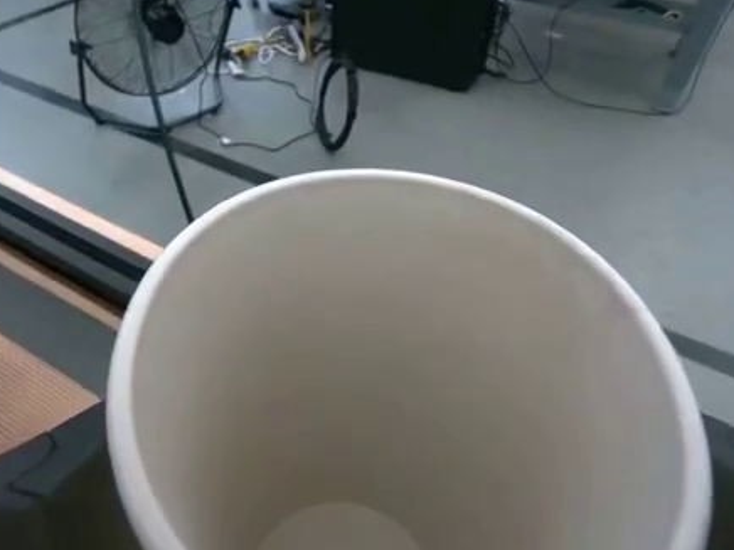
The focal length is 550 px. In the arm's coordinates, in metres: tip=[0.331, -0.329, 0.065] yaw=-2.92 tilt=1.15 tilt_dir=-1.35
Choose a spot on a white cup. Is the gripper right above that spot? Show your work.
White cup: at (409, 370)
Where the gripper would land: (358, 500)
Offset right in the image ≈ 0.010 m
Offset up in the image ≈ 0.014 m
Image right, in the arm's axes = (cos(yaw), sin(yaw)) = (cos(-2.92), sin(-2.92)) = (-0.976, -0.220)
Image up, in the arm's axes = (-sin(yaw), cos(yaw)) = (0.220, -0.976)
Move = offset right × image right + offset up × image up = 0.010 × (-0.976, -0.220) + 0.014 × (0.220, -0.976) = (-0.007, -0.016) m
New position = tip + move = (0.331, -0.329) + (-0.007, -0.016) = (0.324, -0.345) m
Length of the move = √((-0.007)² + (-0.016)²) = 0.017 m
Lined up (within 0.02 m)? 0.017 < 0.02, so yes
